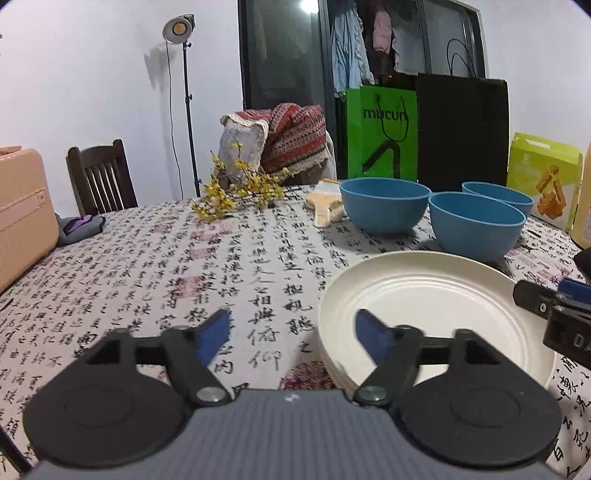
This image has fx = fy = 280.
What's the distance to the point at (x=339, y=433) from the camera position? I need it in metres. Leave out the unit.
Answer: 0.046
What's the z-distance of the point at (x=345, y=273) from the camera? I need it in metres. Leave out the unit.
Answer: 0.245
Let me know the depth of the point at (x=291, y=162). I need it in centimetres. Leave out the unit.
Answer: 119.1
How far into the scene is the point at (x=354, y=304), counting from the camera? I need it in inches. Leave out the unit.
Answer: 9.4
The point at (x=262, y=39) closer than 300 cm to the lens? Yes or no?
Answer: Yes.
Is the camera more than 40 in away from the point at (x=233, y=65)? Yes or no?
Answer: Yes.
